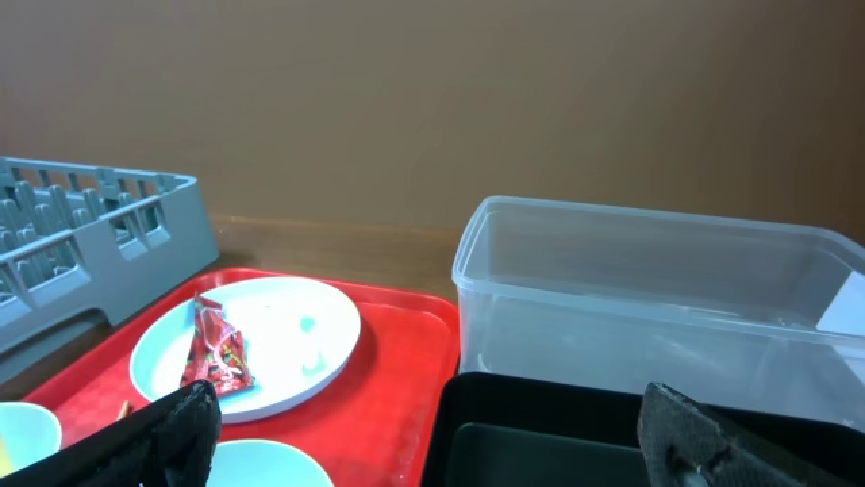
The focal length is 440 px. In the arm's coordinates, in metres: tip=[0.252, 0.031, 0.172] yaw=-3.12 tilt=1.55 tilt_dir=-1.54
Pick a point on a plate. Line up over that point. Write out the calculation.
Plate: at (292, 337)
Spot straight below the gripper: below the image
Offset right in the image ≈ -0.124 m
Offset up in the image ≈ 0.250 m
Image right, in the arm's axes = (cos(yaw), sin(yaw)) = (cos(-3.12), sin(-3.12)) = (-1.000, -0.022)
Image up, in the arm's axes = (-sin(yaw), cos(yaw)) = (0.022, -1.000)
Move = offset right × image right + offset up × image up = -0.124 × (-1.000, -0.022) + 0.250 × (0.022, -1.000) = (0.130, -0.247) m
Target = tip + move = (0.252, 0.031) + (0.130, -0.247) = (0.382, -0.216) m
Distance to move = √(0.130² + (-0.247)²) = 0.279 m
Lined up to begin with (within 0.02 m)? 0.279 ≥ 0.02, so no
